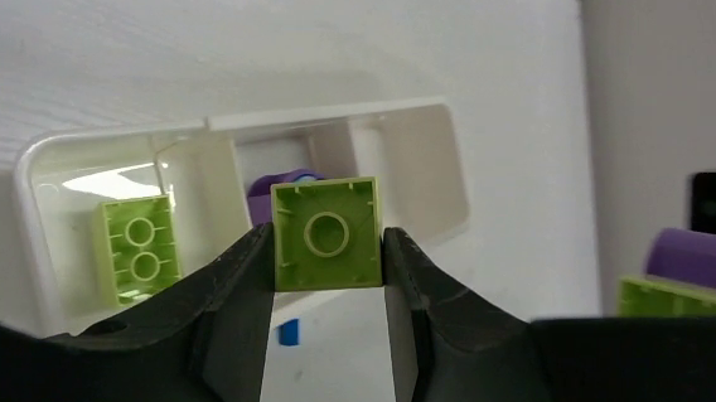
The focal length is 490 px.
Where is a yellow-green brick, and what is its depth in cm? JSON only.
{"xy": [325, 232], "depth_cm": 14.5}
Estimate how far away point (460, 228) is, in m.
0.349
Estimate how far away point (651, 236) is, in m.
0.706
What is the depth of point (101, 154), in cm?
21.3
